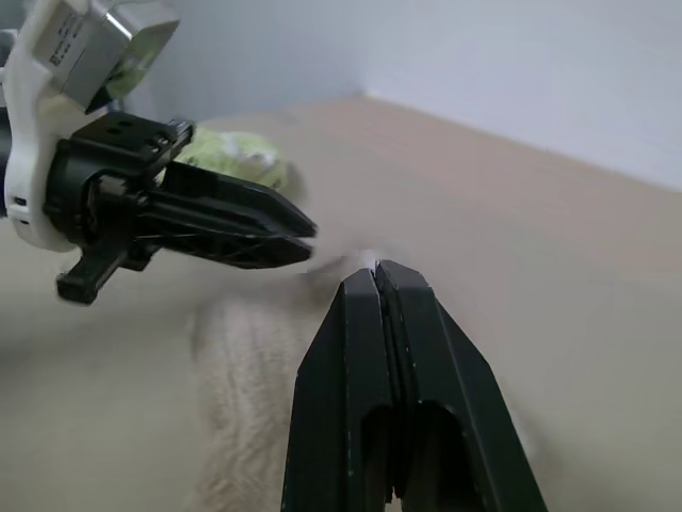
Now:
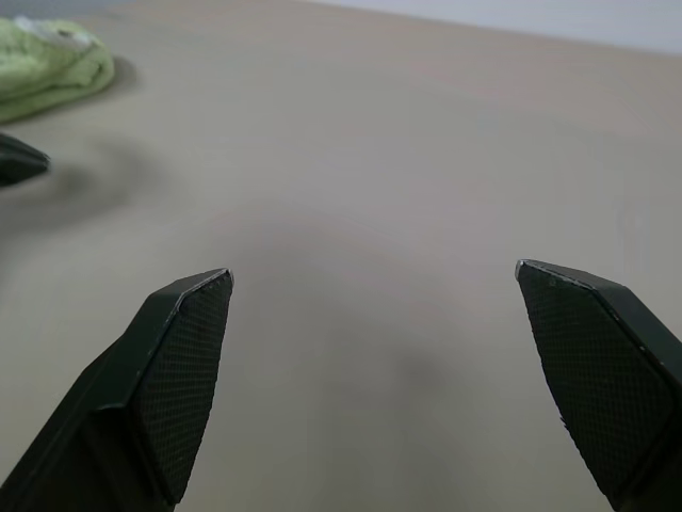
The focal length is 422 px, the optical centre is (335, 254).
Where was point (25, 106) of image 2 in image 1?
hidden
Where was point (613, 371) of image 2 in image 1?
on the gripper
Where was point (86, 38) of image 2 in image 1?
[271, 159]
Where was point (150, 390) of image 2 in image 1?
on the gripper
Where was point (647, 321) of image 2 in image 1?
on the gripper
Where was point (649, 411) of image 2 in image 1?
on the gripper
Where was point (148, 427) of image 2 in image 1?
on the gripper
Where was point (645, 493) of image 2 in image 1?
on the gripper
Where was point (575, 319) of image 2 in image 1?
on the gripper
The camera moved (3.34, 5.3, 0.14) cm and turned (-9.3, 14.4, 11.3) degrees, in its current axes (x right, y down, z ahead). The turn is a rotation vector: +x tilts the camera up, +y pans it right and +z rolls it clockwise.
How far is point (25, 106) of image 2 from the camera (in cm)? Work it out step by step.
In image 1: hidden, so can't triangulate
Depth ≈ 32.9 cm
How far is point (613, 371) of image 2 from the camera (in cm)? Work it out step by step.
In image 1: it moves with the camera, so can't triangulate
Depth ≈ 6.8 cm
